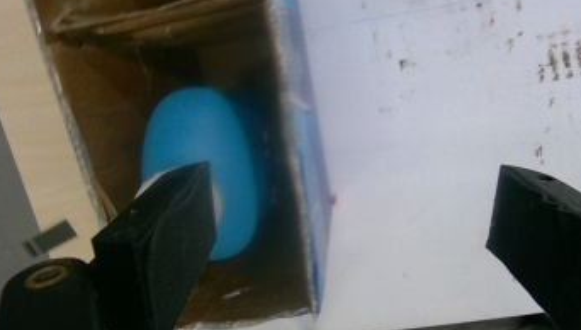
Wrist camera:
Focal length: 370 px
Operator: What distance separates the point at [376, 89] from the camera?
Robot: 12.3 inches.
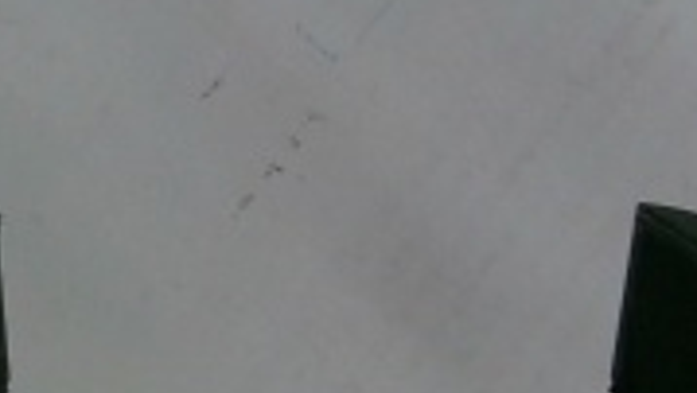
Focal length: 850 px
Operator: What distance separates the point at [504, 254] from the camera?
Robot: 9.5 inches.
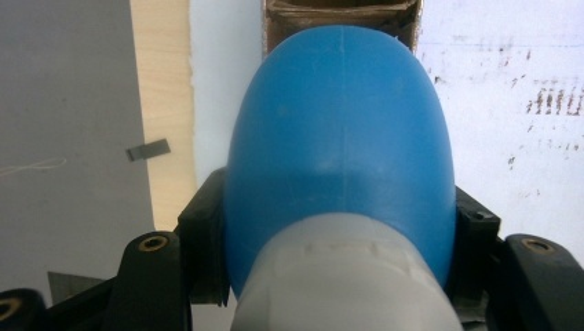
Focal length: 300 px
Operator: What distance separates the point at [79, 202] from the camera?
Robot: 47.3 inches.
